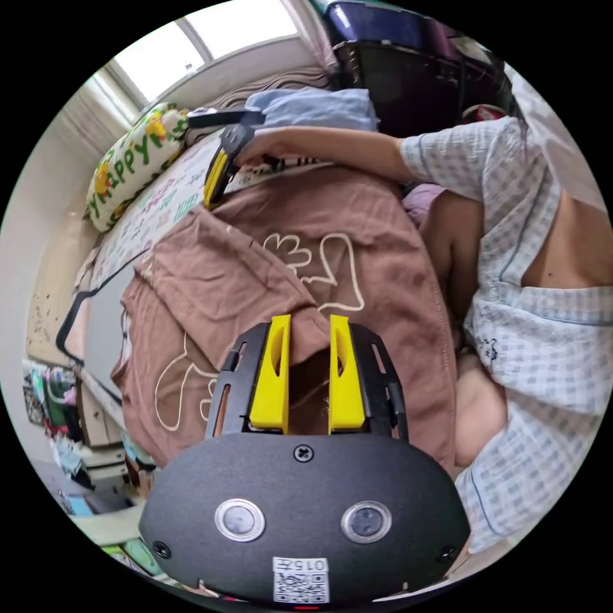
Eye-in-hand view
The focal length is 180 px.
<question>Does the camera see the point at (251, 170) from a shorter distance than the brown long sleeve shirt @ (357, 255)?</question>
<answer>no</answer>
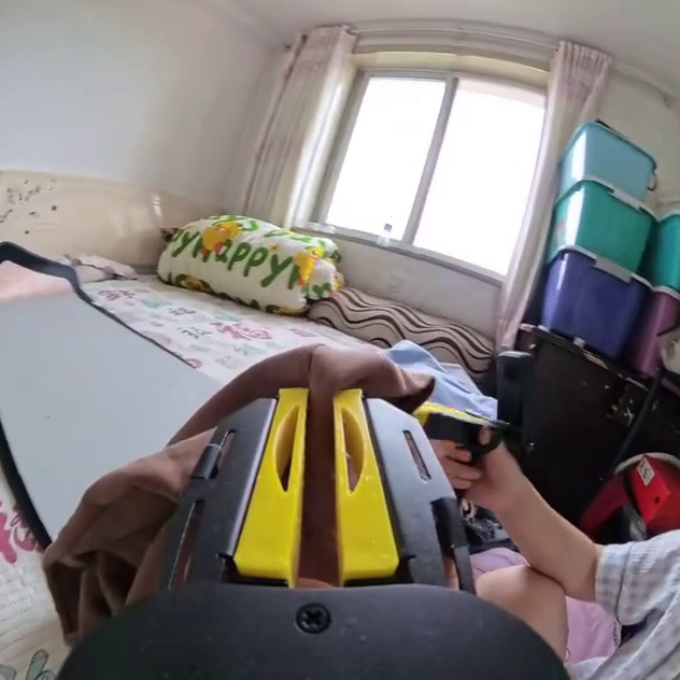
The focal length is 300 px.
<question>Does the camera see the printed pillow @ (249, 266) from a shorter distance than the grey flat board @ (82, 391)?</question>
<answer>no</answer>
